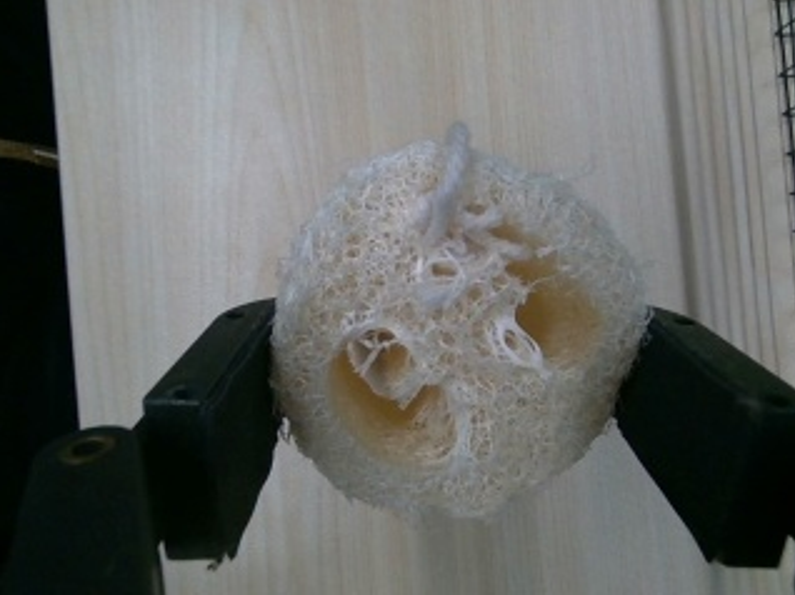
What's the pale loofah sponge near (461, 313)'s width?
approximately 0.053 meters
